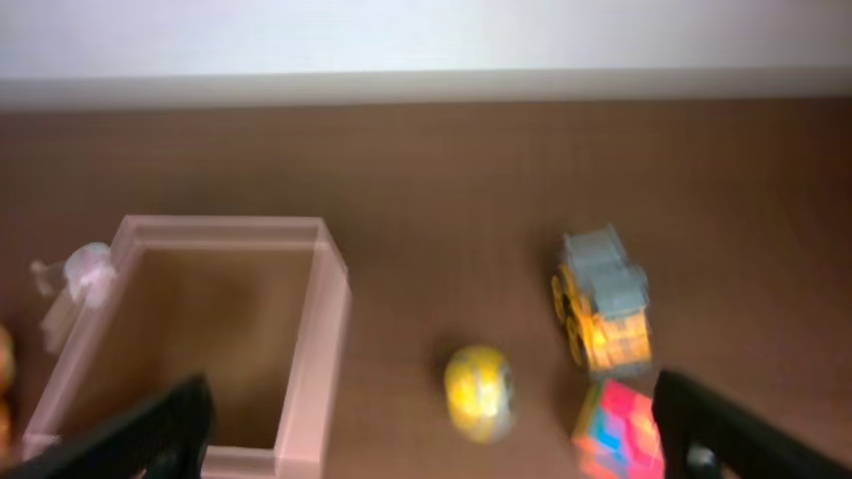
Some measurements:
Query: In the direction the gripper is pointing, how far off is the yellow toy truck at 599,284?
A: 2.3 inches B: 9.5 inches C: 4.6 inches
Result: B
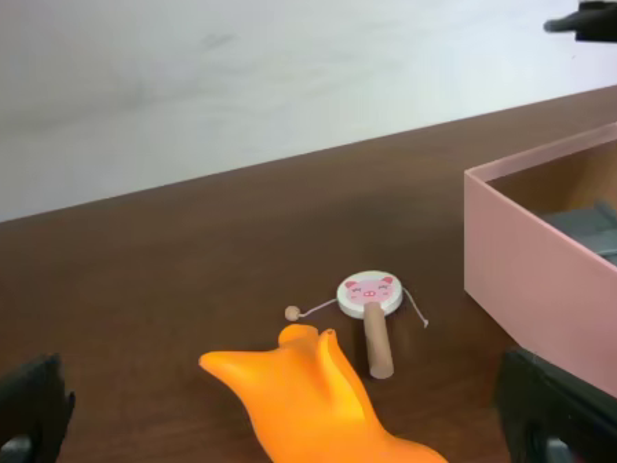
Query: In the direction the gripper is pointing, how far off is the orange toy at 295,385?
A: 3.7 inches B: 1.7 inches
Result: A
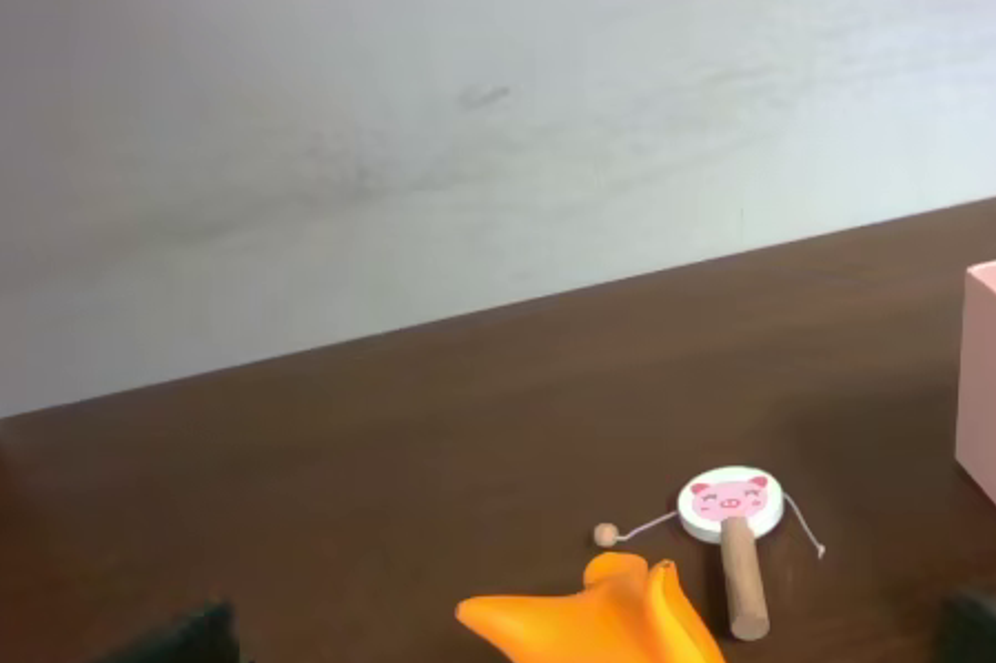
Query: In the direction the gripper is pointing, how far off is the orange toy at 611,650?
A: 3.7 inches B: 1.9 inches
Result: A
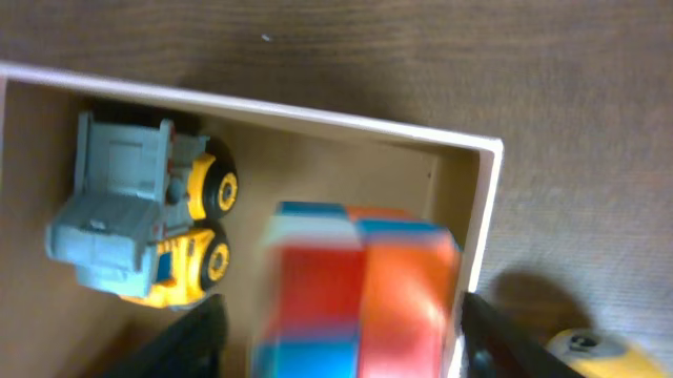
Query: In the direction the gripper is pointing, how far off is the container at 313,155?
A: 2.6 inches B: 5.0 inches
Result: B
